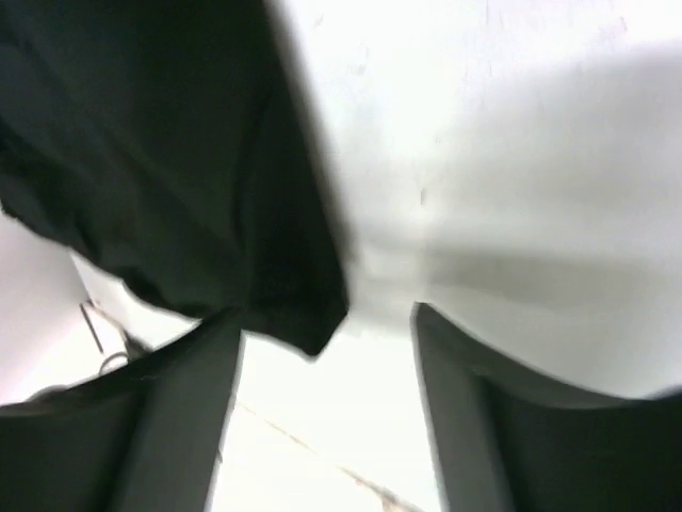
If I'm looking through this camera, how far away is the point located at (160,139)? About 17.2cm
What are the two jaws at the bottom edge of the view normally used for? They're used for grasping and holding objects.
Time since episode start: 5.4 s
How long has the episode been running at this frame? 5.4 s
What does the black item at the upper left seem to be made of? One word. Fabric
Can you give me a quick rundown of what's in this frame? A piece of black cloth lies on a pale, slightly shiny surface, reaching in from the upper left. Two dark gripper jaws show at the bottom, one on each side. Some thin dark items, possibly cables, are at the lower left.
